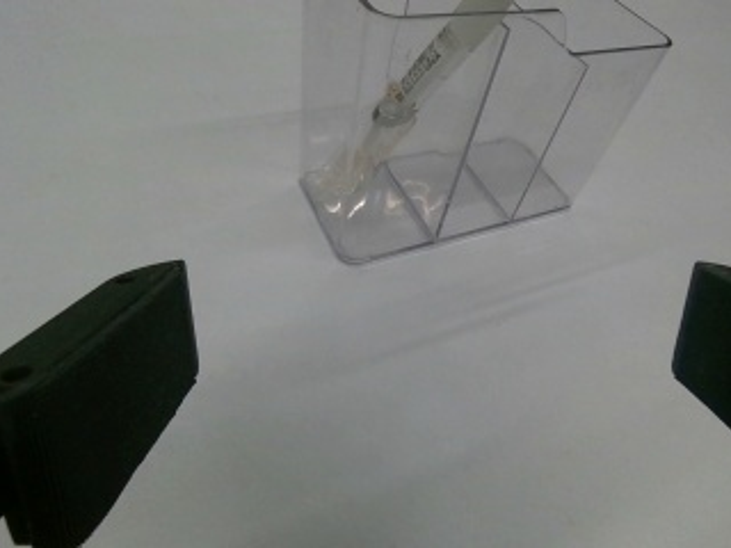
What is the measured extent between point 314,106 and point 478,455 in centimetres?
13.5

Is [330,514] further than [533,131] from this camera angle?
No

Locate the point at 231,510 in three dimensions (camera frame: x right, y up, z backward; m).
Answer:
(-0.037, -0.067, -0.142)

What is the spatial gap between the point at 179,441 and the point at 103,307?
0.304 ft

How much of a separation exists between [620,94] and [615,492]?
0.475 feet

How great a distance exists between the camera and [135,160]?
224mm

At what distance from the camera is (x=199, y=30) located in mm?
299

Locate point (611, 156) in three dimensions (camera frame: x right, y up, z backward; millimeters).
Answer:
(143, 68, -277)

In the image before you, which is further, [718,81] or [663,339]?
[718,81]

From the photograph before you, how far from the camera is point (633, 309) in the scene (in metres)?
0.207

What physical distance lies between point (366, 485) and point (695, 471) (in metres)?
0.116

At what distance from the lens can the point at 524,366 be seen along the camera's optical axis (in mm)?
183

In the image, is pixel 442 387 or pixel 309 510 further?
pixel 442 387

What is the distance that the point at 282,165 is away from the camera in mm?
234

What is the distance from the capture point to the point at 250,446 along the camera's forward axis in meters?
0.154

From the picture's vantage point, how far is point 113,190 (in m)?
0.212

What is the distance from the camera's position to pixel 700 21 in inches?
16.95
